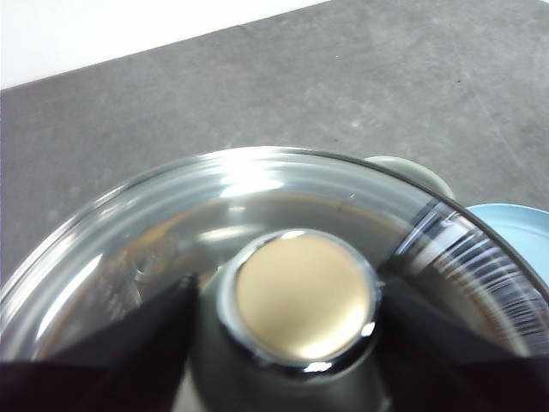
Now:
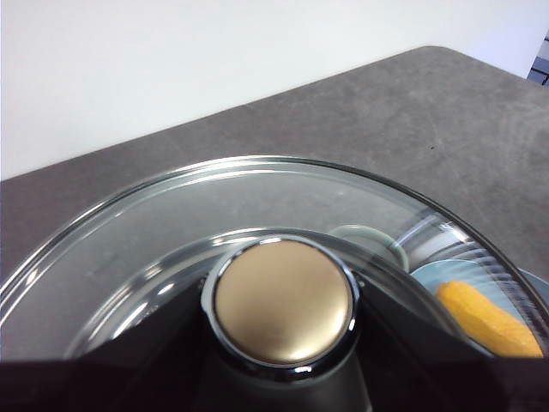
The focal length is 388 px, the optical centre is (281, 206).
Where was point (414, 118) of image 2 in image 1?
[438, 47]
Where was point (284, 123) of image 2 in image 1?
[287, 47]
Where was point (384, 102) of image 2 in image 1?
[403, 28]
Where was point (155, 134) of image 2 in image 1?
[135, 55]
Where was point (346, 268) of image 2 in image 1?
moved
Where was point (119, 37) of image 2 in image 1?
out of view
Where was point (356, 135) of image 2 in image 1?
[371, 64]
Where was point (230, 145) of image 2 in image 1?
[223, 71]
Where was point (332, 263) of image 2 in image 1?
moved
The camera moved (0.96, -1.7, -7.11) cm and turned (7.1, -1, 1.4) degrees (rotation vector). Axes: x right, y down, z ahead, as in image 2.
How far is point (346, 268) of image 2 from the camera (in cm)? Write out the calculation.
Same point in image 1: it moved, so can't triangulate
Estimated depth ≈ 10.8 cm
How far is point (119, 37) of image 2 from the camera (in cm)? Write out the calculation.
Same point in image 1: out of view, so can't triangulate
Estimated depth ≈ 53.4 cm
